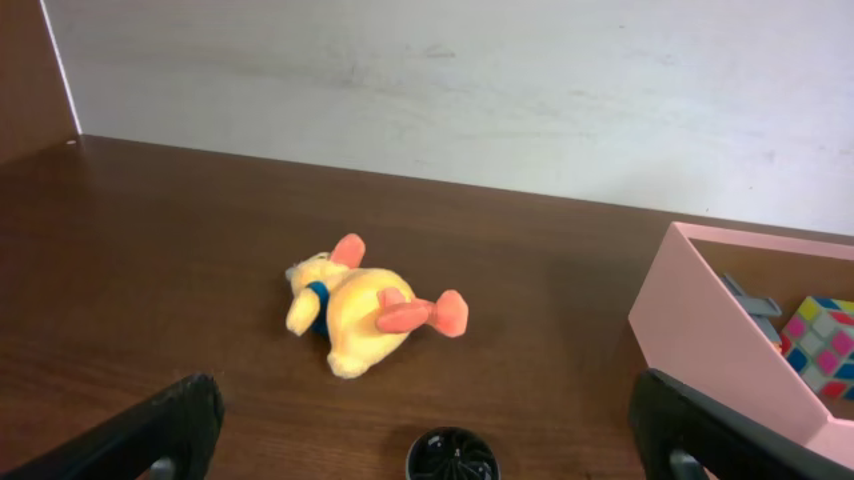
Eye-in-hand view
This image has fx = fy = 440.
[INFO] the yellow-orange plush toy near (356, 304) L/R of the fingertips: Left
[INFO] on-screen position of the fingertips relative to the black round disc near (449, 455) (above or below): Above
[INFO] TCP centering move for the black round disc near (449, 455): Right by 0.014 metres, down by 0.142 metres
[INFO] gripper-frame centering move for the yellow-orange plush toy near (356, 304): Left by 0.046 metres, down by 0.098 metres
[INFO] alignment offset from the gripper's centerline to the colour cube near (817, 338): Right by 0.302 metres, down by 0.140 metres
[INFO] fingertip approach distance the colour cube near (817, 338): 0.193 metres
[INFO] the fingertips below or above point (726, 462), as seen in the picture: Above
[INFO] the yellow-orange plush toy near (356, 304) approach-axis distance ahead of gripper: 0.178 metres
